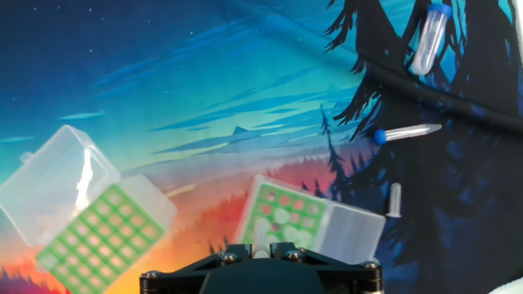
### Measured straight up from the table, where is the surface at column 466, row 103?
It's 0.020 m up.

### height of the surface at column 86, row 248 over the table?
It's 0.133 m up.

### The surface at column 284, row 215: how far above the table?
It's 0.143 m up.

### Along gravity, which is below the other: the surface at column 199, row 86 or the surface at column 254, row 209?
The surface at column 199, row 86 is lower.

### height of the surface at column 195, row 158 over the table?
Its height is 0.000 m.

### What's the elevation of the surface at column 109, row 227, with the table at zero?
Its height is 0.133 m.

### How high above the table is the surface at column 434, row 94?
It's 0.017 m up.

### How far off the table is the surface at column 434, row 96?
Its height is 0.018 m.

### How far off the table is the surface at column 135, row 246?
It's 0.133 m up.

